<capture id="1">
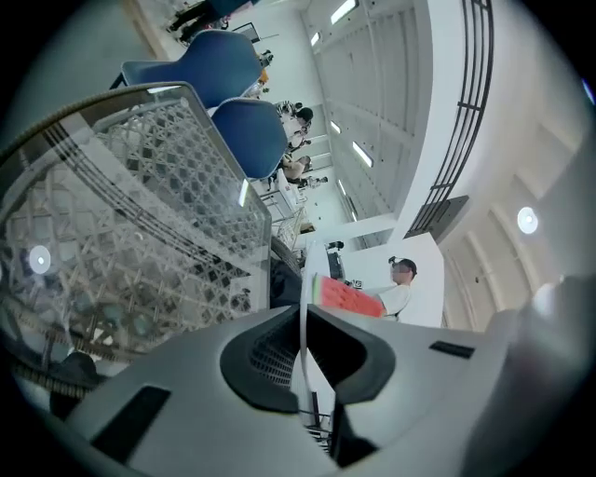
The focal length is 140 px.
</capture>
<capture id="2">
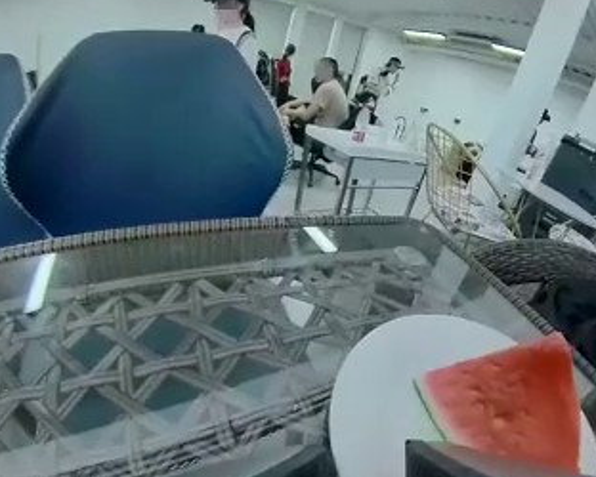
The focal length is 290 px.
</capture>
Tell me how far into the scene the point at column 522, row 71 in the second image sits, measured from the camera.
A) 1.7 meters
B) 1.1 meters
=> A)
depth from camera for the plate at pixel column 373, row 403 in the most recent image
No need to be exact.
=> 0.1 meters
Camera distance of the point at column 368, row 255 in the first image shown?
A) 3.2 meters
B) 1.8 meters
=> A)
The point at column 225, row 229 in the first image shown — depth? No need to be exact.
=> 0.3 meters
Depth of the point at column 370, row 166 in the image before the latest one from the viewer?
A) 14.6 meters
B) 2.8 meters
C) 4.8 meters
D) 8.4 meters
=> B)
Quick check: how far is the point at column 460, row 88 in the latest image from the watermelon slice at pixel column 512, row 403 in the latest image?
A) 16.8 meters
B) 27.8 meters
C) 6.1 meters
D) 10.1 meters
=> C)
